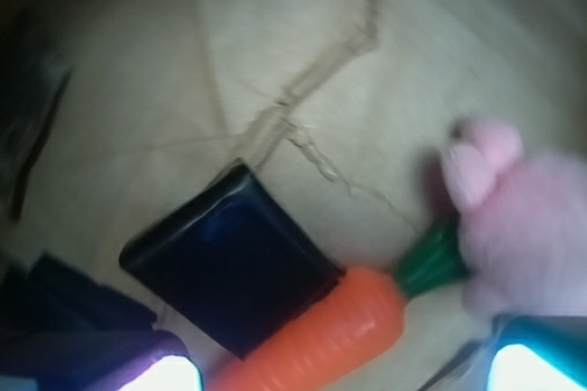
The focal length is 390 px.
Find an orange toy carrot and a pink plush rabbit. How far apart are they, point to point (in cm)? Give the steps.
Orange toy carrot: at (309, 347), depth ≈ 11.8 cm
Pink plush rabbit: at (537, 229), depth ≈ 10.2 cm
Difference in the image plane ≈ 7.2 cm
Depth difference = 11.8 - 10.2 = 1.6 cm
Total distance = √(difference in the image plane² + depth difference²) = √(7.2² + 1.6²) = 7.4 cm
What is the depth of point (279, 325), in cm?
12.0
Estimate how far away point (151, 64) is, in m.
0.12
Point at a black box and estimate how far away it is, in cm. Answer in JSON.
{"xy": [229, 259], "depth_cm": 11.2}
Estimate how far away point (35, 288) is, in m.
0.13
